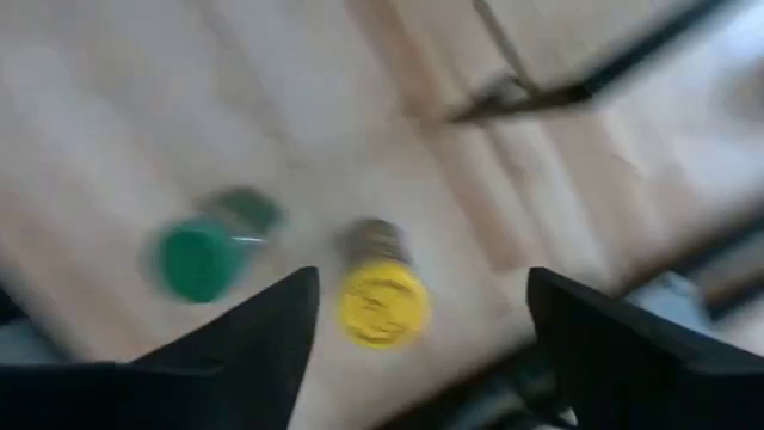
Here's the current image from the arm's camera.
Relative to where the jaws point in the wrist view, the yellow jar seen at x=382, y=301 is 6cm down.
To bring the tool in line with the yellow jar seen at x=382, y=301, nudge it left.
